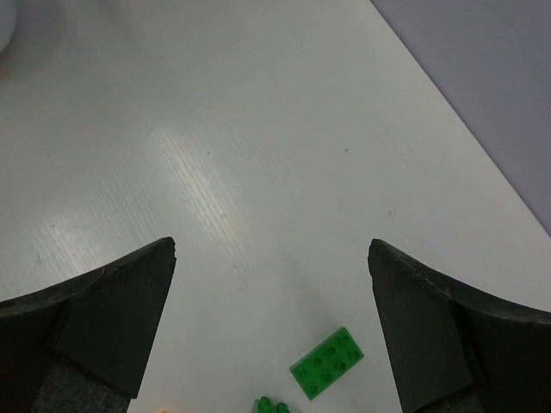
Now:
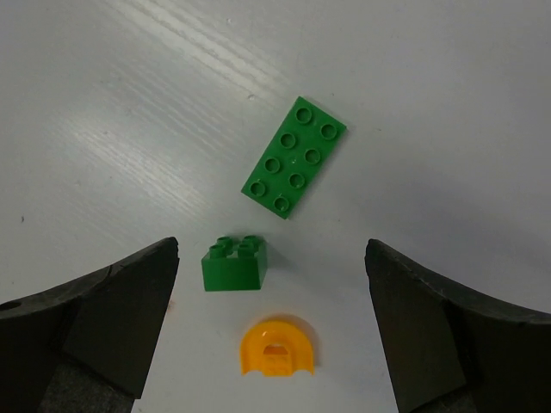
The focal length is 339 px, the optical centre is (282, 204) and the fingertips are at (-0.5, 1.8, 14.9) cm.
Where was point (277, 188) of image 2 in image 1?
[314, 378]
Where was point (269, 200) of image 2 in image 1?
[307, 383]
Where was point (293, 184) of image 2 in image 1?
[324, 379]
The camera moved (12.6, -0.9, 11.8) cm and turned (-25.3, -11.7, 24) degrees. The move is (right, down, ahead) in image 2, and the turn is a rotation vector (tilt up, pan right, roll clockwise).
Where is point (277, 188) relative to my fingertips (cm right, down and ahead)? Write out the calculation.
Match in image 1: (314, 378)
Lens distortion: small
With the camera's turn undone = (314, 378) rotated by (25.3, 11.7, -24) degrees = (414, 183)
Shift in x = 414 - 277 = 137 px
Pixels from centre = 414 - 282 = 132 px
Depth = (focal length * move right - pixels from centre * move ahead) / shift = (339 * 12.6 - 132 * 11.8) / 137 = (4271.4 - 1557.6) / 137 = 2713.8 / 137 = 19.8 cm
Right of the camera = (x - centre x) * depth / focal length = (277 - 282) * 19.8 / 339 = -0.3 cm
Down from the camera = (y - centre y) * depth / focal length = (188 - 204) * 19.8 / 339 = -0.9 cm
From the fingertips = (right, down, depth) - fingertips = (-0.3, -0.9, 19.8) - (-0.5, 1.8, 14.9) = (0.2, -2.7, 4.9) cm
Is that point where the fingertips would close? no
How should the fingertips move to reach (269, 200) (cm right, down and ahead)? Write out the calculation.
Match in image 1: (307, 383)
Lens distortion: small
With the camera's turn undone = (307, 383) rotated by (25.3, 11.7, -24) degrees = (409, 190)
Shift in x = 409 - 269 = 140 px
Pixels from centre = 409 - 282 = 127 px
Depth = (focal length * move right - pixels from centre * move ahead) / shift = (339 * 12.6 - 127 * 11.8) / 140 = (4271.4 - 1498.6) / 140 = 2772.8 / 140 = 19.8 cm
Right of the camera = (x - centre x) * depth / focal length = (269 - 282) * 19.8 / 339 = -0.8 cm
Down from the camera = (y - centre y) * depth / focal length = (200 - 204) * 19.8 / 339 = -0.2 cm
From the fingertips = (right, down, depth) - fingertips = (-0.8, -0.2, 19.8) - (-0.5, 1.8, 14.9) = (-0.3, -2.0, 4.9) cm
Is that point where the fingertips would close? no
